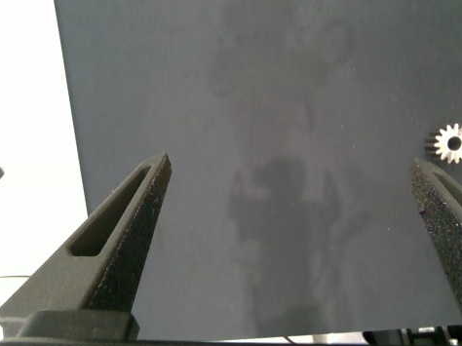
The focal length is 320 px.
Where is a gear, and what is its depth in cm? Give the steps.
Location: (450, 145)
Edge pixels: (442, 160), (460, 126)
Size in pixels = √((460 - 442)² + (160 - 126)²) = 38 px
True size ≈ 4.0 cm
Depth = focal length × true size / size in pixels = 320 × 4.0 / 38 = 33.7 cm
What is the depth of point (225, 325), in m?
0.400
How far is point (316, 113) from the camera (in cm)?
36.9
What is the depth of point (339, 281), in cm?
38.5
